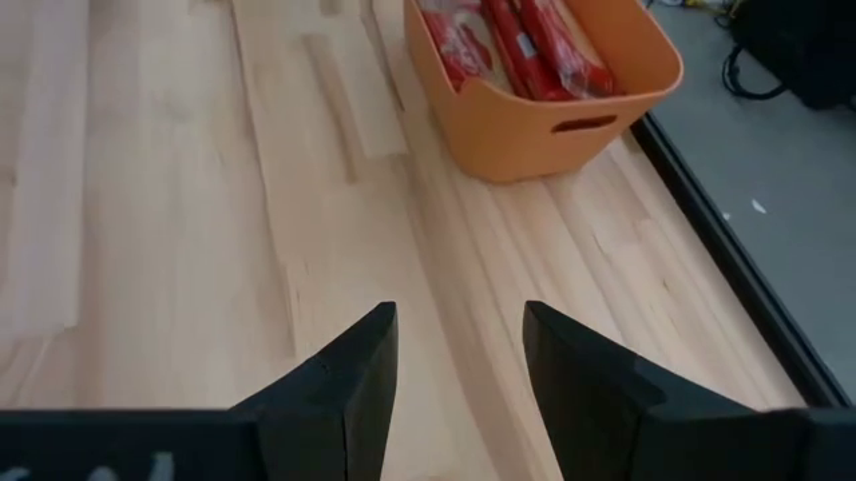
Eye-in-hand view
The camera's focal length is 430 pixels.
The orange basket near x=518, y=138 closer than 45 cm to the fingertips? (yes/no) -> Yes
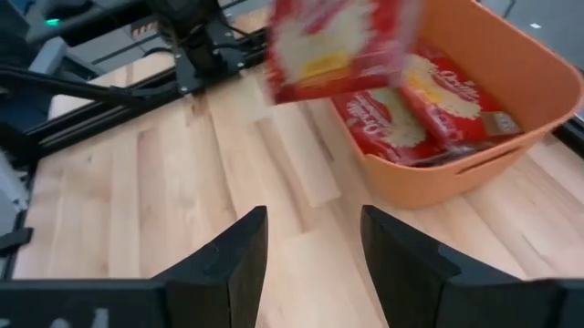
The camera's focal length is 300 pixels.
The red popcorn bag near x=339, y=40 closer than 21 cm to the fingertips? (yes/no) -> Yes
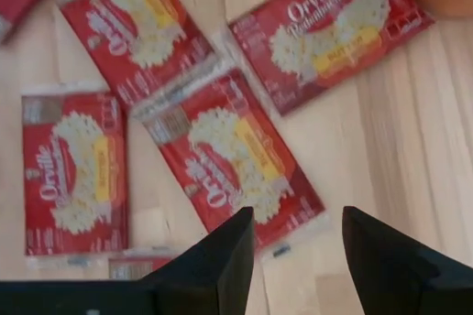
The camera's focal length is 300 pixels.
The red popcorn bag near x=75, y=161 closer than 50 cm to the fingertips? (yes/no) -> Yes
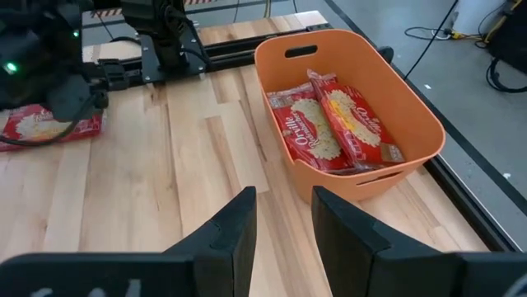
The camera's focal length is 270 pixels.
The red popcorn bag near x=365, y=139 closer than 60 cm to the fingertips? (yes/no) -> Yes
